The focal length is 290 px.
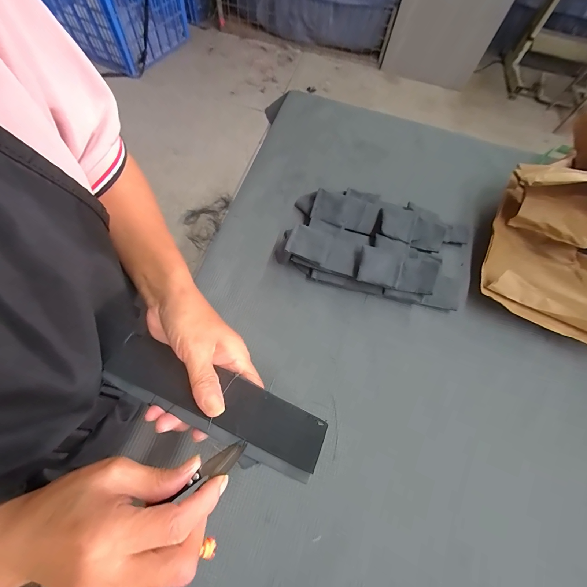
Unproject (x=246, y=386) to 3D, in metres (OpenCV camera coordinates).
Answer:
(-0.037, 0.073, 0.229)

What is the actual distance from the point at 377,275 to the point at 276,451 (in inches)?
9.27

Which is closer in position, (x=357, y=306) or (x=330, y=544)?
(x=330, y=544)

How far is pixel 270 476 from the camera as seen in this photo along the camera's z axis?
303mm

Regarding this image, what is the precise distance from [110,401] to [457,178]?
0.58 meters

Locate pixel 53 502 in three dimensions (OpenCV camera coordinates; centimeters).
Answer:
(-13.8, 12.0, 16.6)

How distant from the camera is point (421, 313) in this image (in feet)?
1.27

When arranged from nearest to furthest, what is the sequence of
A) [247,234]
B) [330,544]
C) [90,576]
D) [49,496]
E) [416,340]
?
[90,576], [49,496], [330,544], [416,340], [247,234]

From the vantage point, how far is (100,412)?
0.27 meters

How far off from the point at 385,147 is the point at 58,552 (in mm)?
631

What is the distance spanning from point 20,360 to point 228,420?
5.04 inches

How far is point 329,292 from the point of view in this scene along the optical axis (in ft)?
1.30

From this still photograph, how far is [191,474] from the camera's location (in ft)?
0.65

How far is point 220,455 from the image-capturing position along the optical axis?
0.21 metres

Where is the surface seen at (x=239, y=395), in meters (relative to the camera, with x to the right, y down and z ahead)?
(-0.041, 0.079, 0.223)

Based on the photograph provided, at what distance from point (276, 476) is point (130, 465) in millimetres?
167

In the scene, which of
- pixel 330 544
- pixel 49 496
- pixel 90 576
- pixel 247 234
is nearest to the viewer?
pixel 90 576

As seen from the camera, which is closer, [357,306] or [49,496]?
[49,496]

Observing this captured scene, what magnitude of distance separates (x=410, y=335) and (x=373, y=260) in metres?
0.12

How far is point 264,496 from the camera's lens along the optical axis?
0.969 ft

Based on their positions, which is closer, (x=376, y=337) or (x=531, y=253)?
(x=376, y=337)

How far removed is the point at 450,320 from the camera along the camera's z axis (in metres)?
0.38

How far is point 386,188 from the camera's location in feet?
1.83
